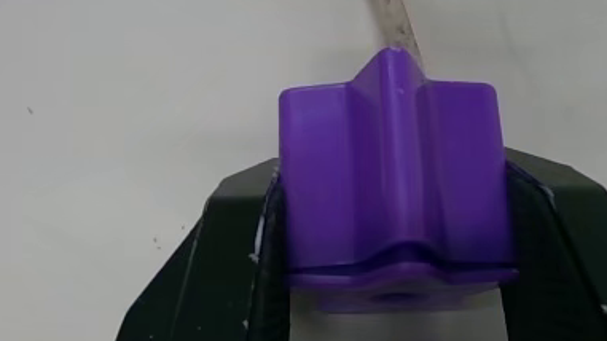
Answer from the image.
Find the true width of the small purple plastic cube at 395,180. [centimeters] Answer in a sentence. To grasp the small purple plastic cube at 395,180, the gripper must open about 3.0 cm.
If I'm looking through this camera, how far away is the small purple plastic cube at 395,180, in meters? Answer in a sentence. The estimated depth of the small purple plastic cube at 395,180 from the camera is 0.076 m.
